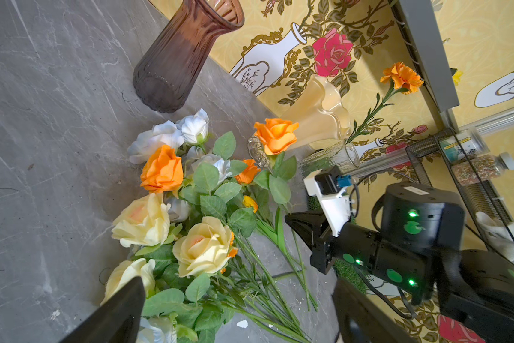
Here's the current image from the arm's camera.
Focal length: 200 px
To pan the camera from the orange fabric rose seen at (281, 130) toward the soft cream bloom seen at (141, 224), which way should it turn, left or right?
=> Left.
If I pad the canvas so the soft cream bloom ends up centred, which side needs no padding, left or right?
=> Right.
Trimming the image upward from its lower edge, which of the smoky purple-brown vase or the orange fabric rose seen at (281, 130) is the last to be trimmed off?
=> The smoky purple-brown vase.
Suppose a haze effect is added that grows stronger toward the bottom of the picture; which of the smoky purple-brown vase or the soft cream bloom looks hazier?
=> The soft cream bloom.
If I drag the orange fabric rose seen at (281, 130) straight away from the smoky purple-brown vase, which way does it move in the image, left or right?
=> Right.
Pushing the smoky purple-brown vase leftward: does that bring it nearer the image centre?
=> No.
